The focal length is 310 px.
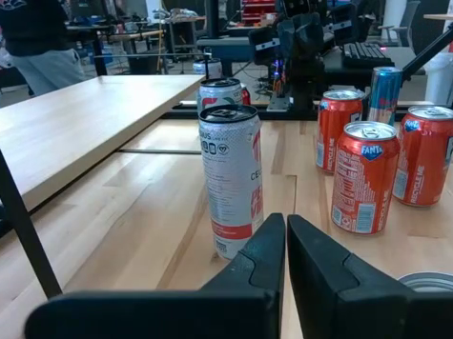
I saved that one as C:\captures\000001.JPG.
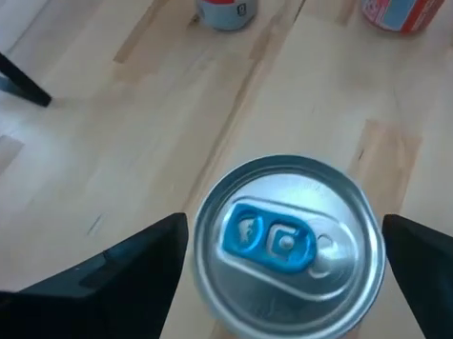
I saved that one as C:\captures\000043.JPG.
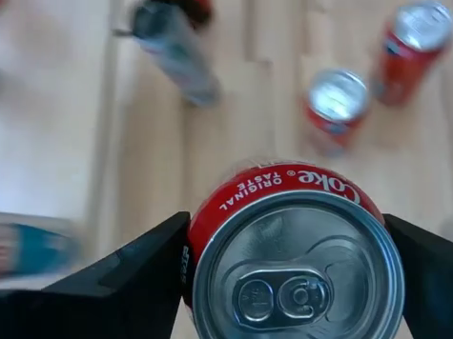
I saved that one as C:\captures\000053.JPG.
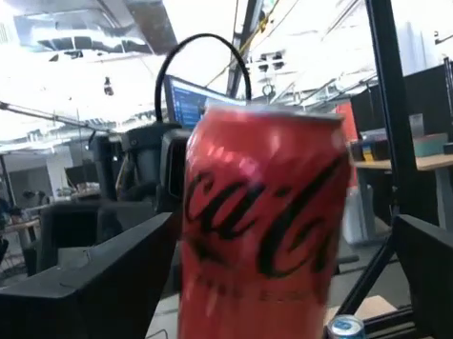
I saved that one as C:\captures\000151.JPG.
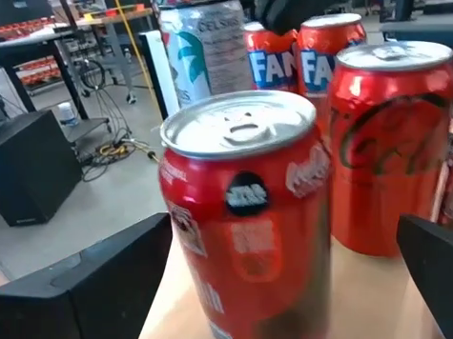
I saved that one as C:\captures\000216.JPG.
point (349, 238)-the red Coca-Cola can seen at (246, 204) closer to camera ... the red Coca-Cola can seen at (246, 204)
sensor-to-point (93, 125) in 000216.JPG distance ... 310.6 centimeters
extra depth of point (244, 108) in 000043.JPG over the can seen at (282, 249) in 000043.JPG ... 16.5 centimeters
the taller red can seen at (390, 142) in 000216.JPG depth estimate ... 14.3 centimeters
